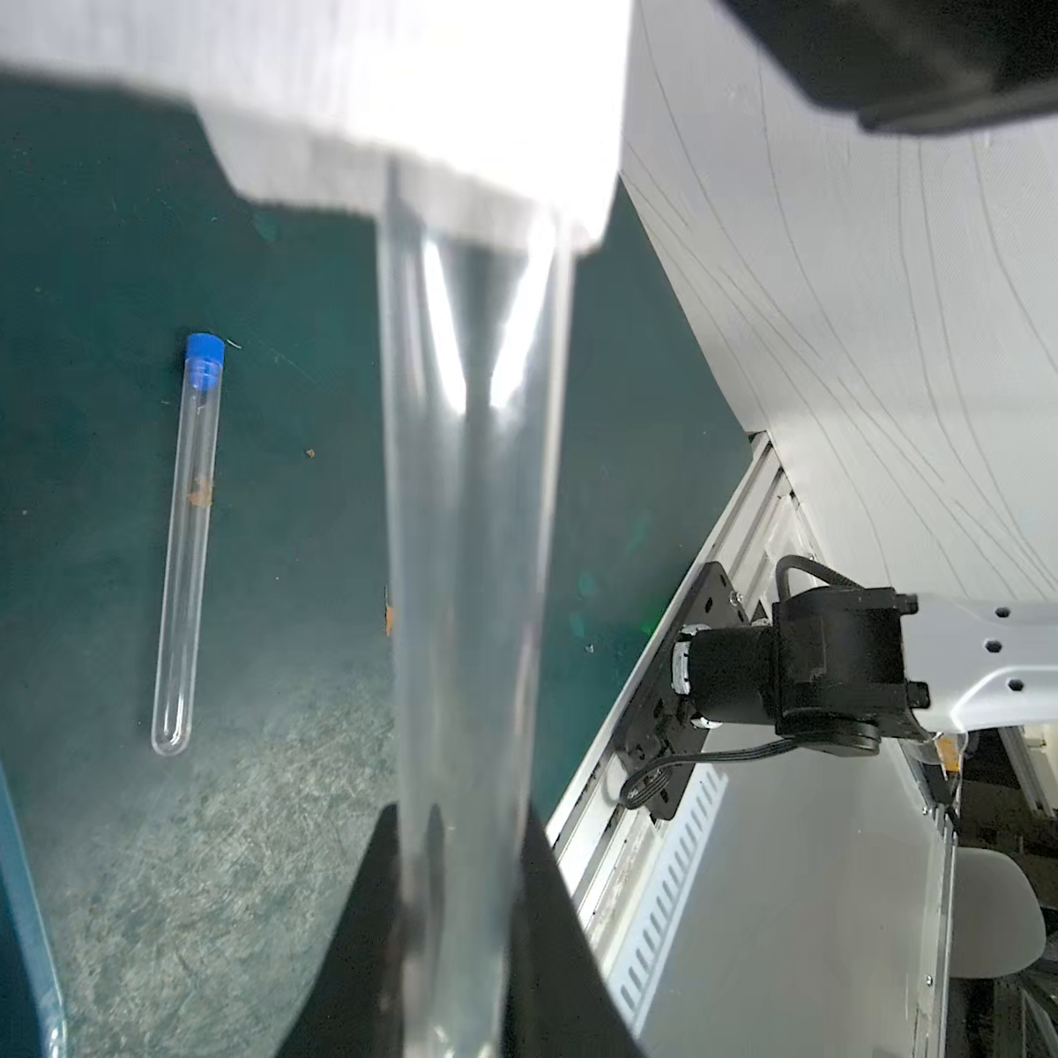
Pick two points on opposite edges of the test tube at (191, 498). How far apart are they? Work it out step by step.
Physical size: about 16.1 cm
Opposite edges: (168, 755), (207, 334)
Apparent size = sqrt((207 - 168)^2 + (755 - 334)^2) = 423 px
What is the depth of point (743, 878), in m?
0.441
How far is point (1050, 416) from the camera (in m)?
0.484
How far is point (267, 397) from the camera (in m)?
0.279
